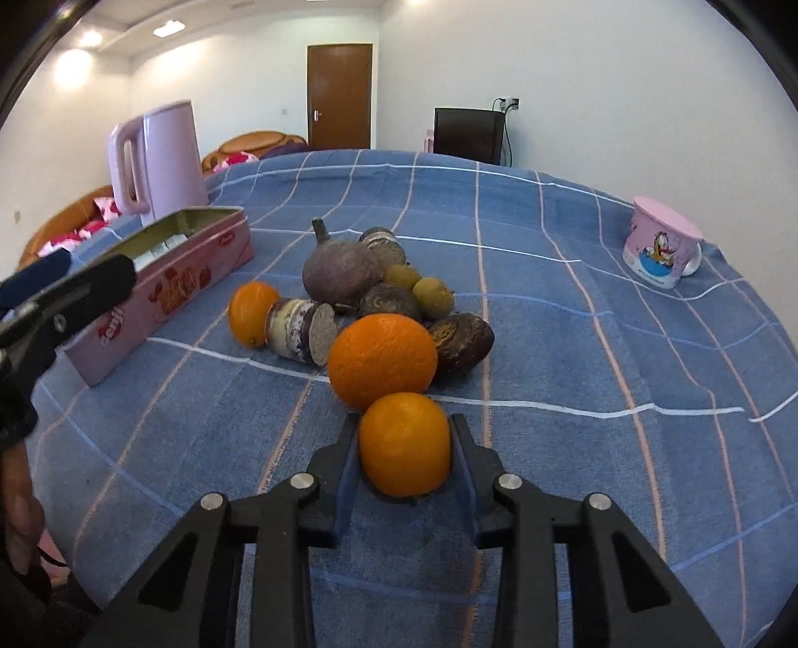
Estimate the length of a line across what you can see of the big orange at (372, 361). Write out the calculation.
Real size ≈ 4.5 cm
Opposite edges: (328, 376), (434, 341)
Apparent size = √((434 - 328)² + (376 - 341)²) = 112 px
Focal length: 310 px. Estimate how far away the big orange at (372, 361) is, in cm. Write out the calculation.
Depth = focal length × real size / apparent size = 310 × 4.5 / 112 = 12.5 cm
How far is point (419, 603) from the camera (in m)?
0.077
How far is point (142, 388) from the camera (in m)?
0.136
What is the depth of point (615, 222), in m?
0.328
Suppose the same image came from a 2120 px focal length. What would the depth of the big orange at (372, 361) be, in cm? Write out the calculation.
Depth = focal length × real size / apparent size = 2120 × 4.5 / 112 = 85.2 cm
